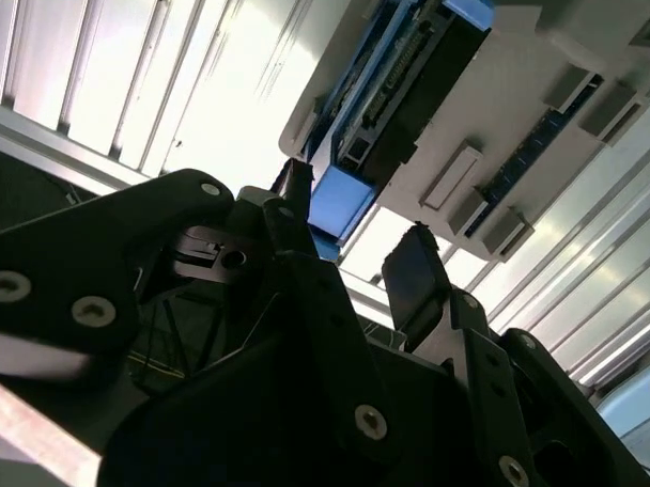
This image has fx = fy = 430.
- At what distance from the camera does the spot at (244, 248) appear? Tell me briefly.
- Maybe 0.103 m.
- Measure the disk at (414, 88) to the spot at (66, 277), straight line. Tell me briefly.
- Estimated: 0.127 m.
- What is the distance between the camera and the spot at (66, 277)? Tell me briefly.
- 0.065 m, roughly.
